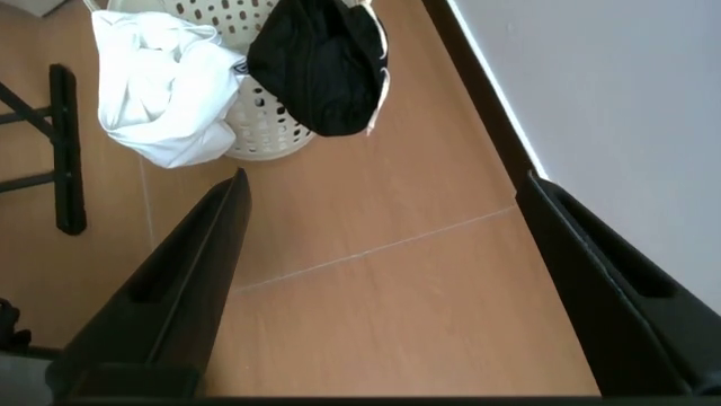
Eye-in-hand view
point (411,239)–point (650,36) distance (cm): 52.9
depth to point (650,36) (cm): 54.1
point (411,239) camera depth (cm): 81.1
